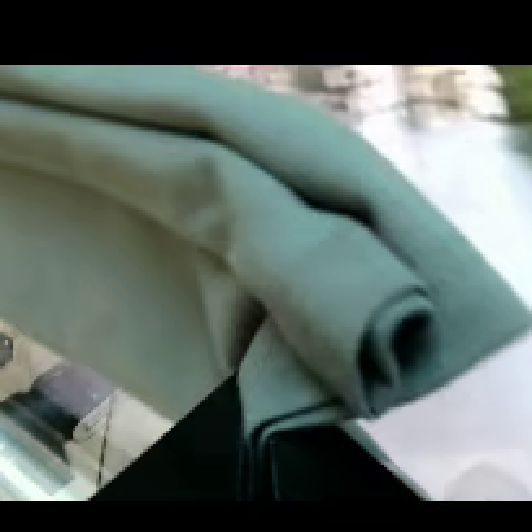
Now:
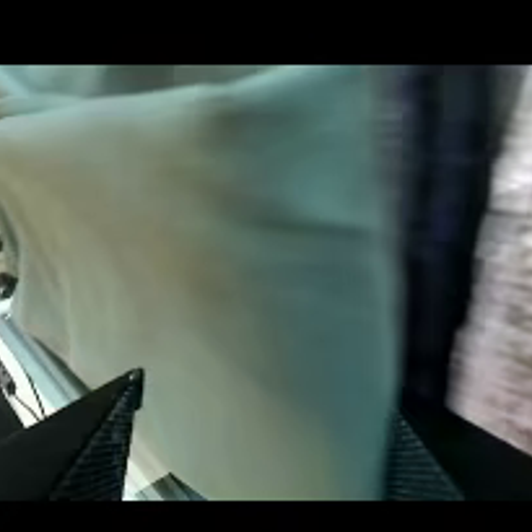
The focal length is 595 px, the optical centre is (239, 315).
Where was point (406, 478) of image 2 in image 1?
on the gripper
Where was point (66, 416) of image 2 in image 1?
on the gripper
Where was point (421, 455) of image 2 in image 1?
on the gripper
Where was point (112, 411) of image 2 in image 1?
on the gripper
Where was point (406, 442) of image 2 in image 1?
on the gripper
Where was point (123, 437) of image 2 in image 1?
on the gripper
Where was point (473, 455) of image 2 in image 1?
on the gripper
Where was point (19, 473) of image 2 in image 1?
on the gripper
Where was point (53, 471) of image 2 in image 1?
on the gripper
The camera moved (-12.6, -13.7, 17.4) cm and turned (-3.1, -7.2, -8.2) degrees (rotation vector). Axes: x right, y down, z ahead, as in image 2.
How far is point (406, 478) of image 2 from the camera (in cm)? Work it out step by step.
Match in image 1: it moves with the camera, so can't triangulate
Depth ≈ 13.7 cm
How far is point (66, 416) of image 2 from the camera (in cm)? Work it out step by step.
Match in image 1: it moves with the camera, so can't triangulate
Depth ≈ 13.0 cm
